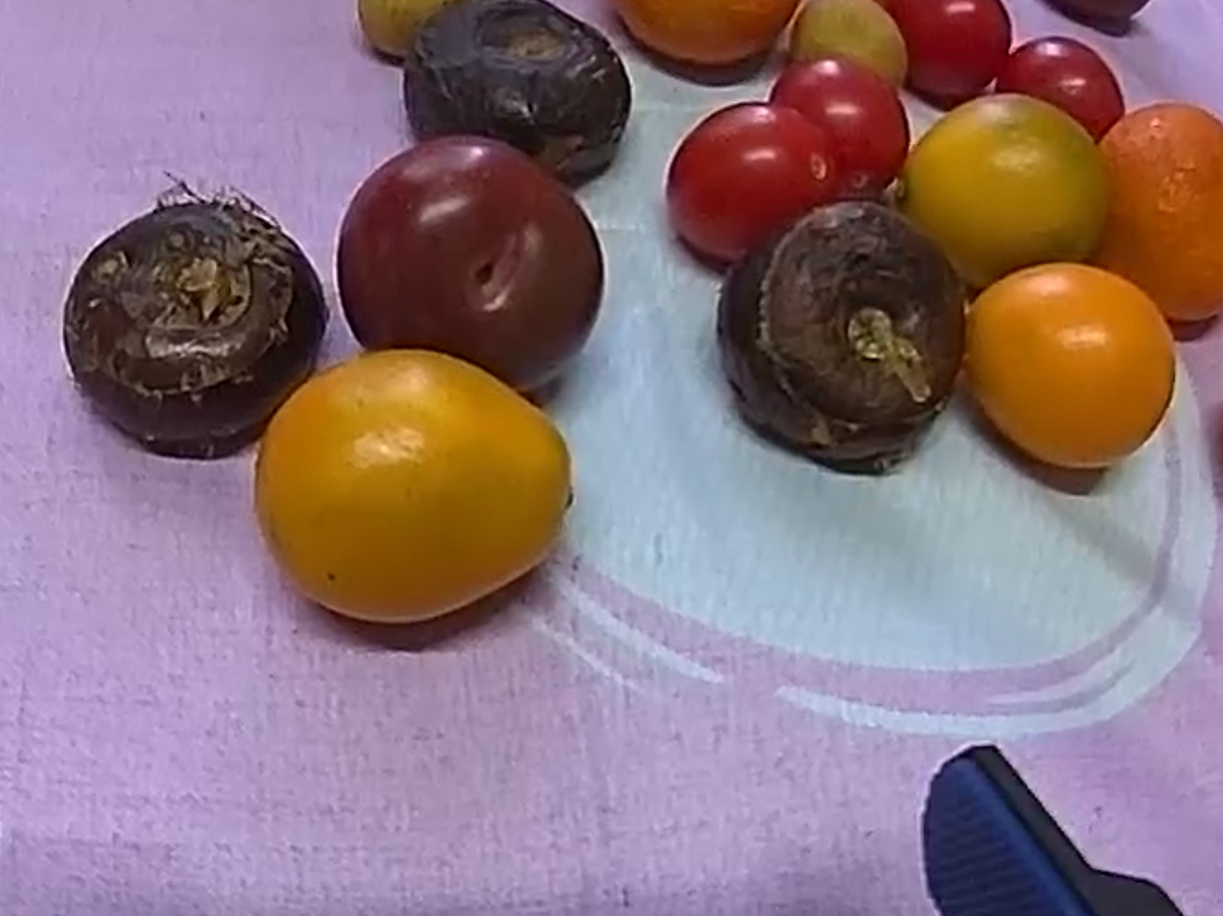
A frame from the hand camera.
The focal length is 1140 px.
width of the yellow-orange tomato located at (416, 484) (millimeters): 39
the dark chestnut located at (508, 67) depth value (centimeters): 20.3
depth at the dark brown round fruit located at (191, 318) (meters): 0.167
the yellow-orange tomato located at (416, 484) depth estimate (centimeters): 13.9
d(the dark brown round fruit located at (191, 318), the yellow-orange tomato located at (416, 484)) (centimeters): 5.1
